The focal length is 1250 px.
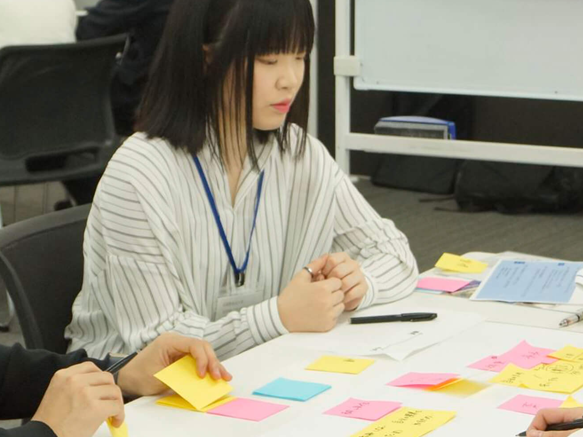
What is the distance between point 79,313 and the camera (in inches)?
82.4

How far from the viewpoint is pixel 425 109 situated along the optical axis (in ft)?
19.5

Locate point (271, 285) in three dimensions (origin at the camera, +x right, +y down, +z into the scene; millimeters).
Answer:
(-36, 122, 2301)

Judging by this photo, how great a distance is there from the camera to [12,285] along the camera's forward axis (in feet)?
6.43

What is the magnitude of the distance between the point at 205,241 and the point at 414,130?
1.63 m

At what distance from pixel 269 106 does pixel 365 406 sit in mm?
702

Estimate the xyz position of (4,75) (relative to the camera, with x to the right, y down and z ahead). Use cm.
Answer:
(-87, -43, 384)

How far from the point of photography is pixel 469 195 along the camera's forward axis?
570 cm

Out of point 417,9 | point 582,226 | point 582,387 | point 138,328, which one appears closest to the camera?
point 582,387

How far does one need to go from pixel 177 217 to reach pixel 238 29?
0.33 meters

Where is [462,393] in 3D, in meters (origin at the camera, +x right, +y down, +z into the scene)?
(0.23, 0.24, 1.69)

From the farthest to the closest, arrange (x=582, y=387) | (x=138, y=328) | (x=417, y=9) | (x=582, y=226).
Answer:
(x=582, y=226) > (x=417, y=9) > (x=138, y=328) > (x=582, y=387)

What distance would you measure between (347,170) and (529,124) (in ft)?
8.12

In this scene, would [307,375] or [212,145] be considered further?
[212,145]

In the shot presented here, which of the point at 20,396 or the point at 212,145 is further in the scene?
the point at 212,145

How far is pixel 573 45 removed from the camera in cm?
340

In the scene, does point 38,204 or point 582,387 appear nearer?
point 582,387

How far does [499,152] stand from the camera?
11.5 ft

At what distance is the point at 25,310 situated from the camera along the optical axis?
1.98 m

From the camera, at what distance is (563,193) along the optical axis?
18.3 ft

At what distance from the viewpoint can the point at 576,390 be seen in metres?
1.69

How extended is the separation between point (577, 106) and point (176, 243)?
3.96m

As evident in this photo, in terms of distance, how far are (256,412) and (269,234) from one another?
67 centimetres
